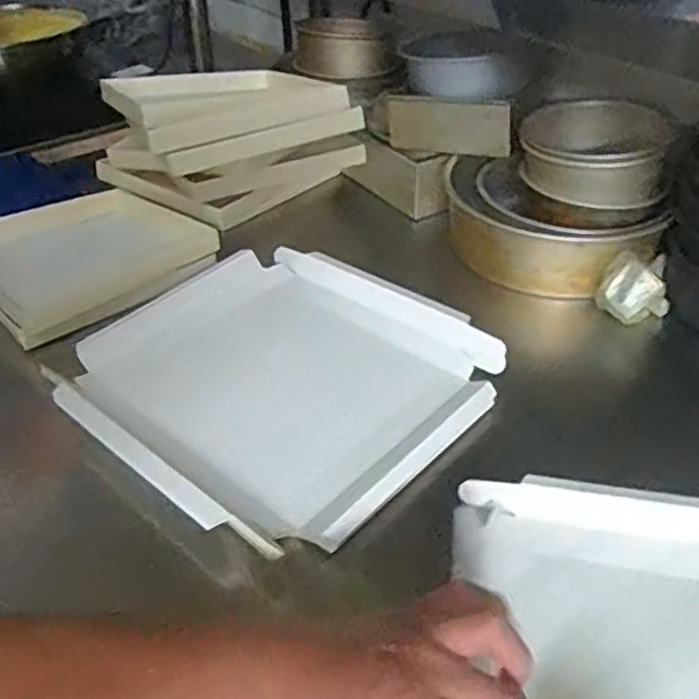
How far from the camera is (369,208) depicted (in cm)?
93.1

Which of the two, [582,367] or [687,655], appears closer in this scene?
[687,655]

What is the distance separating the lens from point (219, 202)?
0.850 metres

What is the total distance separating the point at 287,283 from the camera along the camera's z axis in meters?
0.788

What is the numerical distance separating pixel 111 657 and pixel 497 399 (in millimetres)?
384

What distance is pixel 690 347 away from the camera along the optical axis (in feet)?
2.441

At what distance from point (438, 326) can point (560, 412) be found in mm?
156

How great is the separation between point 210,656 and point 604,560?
0.941 ft

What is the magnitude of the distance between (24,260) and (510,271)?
1.732ft

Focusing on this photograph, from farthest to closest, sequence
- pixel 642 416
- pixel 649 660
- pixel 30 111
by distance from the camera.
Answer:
pixel 30 111
pixel 642 416
pixel 649 660

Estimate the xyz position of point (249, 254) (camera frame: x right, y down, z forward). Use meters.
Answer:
(-0.108, -0.103, 0.790)

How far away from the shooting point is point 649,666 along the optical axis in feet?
1.556

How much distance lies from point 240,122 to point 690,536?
1.851 feet

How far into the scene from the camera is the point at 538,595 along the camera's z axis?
509 millimetres

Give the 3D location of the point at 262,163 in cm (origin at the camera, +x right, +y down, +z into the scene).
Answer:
(-10.1, -21.6, 84.6)

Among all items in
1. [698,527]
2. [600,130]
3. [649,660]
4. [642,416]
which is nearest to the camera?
[649,660]

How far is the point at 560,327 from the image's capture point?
0.795 metres

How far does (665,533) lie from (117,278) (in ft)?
1.844

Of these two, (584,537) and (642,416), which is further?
(642,416)

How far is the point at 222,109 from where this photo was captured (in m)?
0.752

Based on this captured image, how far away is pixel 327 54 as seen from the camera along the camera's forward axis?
103.3 cm

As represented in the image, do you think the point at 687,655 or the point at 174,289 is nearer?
the point at 687,655

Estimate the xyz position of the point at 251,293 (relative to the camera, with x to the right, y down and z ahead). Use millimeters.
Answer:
(-103, -60, 775)
